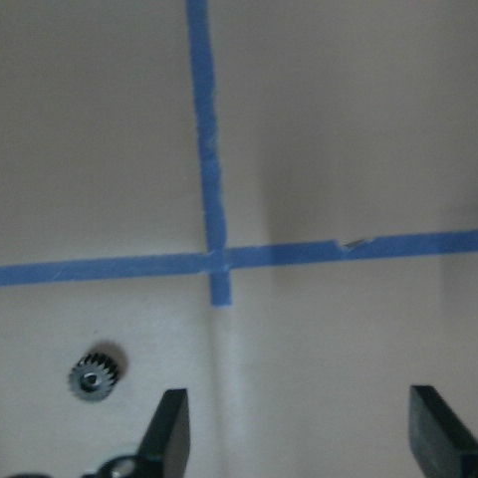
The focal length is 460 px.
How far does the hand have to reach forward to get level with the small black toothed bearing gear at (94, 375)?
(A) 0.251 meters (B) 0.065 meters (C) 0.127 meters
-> B
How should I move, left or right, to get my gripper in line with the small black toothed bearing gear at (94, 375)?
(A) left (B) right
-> A
